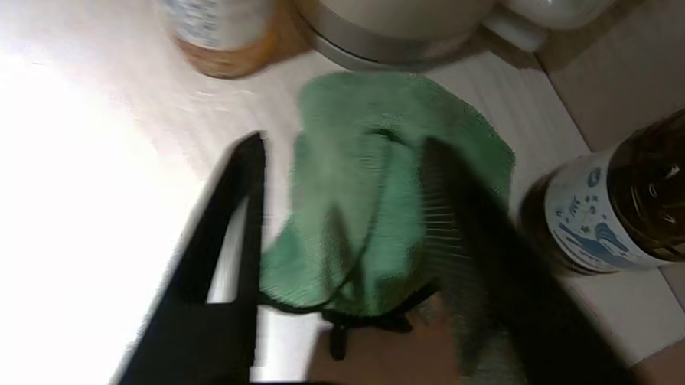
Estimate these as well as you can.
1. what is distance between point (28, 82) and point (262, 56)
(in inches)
6.0 inches
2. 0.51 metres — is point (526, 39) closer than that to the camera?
yes
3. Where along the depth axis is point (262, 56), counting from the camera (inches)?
12.3 inches
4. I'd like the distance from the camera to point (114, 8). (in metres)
0.320 metres
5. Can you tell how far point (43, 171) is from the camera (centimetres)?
28.8 centimetres
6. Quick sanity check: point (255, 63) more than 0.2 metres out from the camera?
yes
